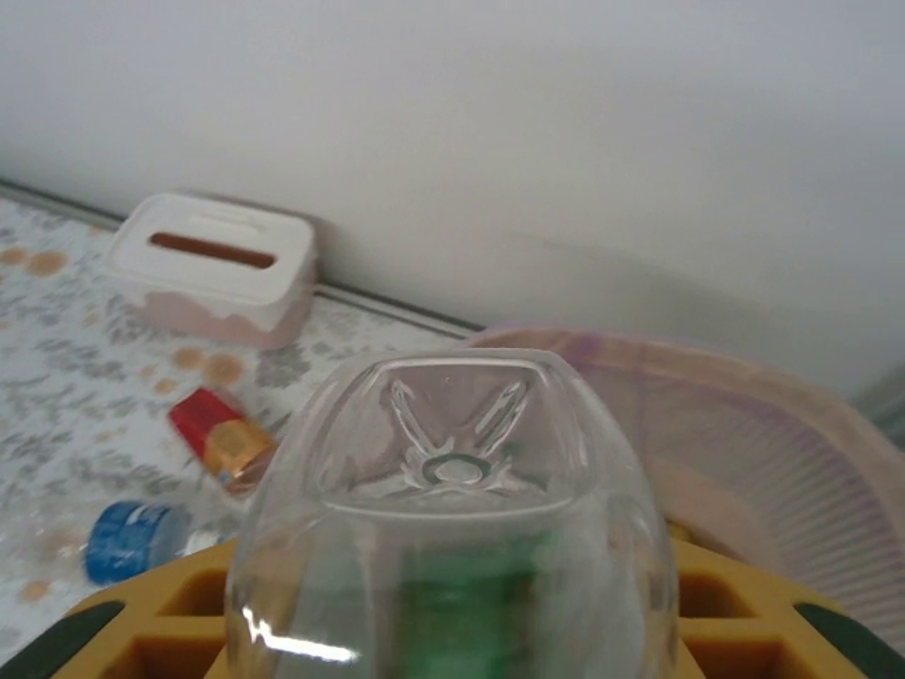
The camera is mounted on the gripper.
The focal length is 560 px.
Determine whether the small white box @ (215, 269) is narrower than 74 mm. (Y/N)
N

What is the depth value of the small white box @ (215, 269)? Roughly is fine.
551 mm

